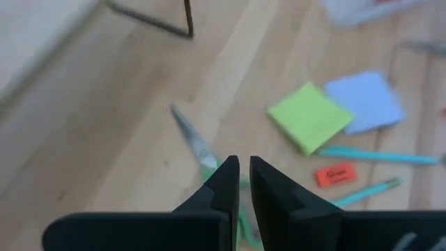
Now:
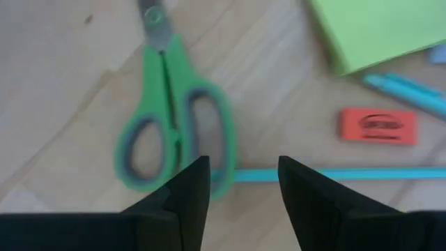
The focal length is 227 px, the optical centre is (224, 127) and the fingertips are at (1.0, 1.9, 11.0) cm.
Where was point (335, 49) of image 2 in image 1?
[299, 142]
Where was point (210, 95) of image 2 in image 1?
[246, 185]
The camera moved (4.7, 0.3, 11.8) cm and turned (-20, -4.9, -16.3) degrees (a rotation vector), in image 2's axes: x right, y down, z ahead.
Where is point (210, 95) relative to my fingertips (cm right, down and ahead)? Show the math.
Same point in image 1: (246, 185)
Lens distortion: small
With the camera's turn undone = (246, 185) rotated by (20, 4.9, 16.3) degrees = (259, 112)
Shift in x = 259 - 210 = 49 px
Pixels from centre = 259 - 224 = 35 px
Depth = (focal length * move right - pixels from centre * move ahead) / shift = (227 * 4.7 - 35 * 11.8) / 49 = (1066.9 - 413) / 49 = 653.9 / 49 = 13.3 cm
Right of the camera = (x - centre x) * depth / focal length = (210 - 224) * 13.3 / 227 = -0.8 cm
Down from the camera = (y - centre y) * depth / focal length = (95 - 127) * 13.3 / 227 = -1.9 cm
Offset = (right, down, depth) - fingertips = (-0.8, -1.9, 13.3) - (1.0, 1.9, 11.0) = (-1.8, -3.8, 2.3) cm
Is that point where the fingertips would close? no
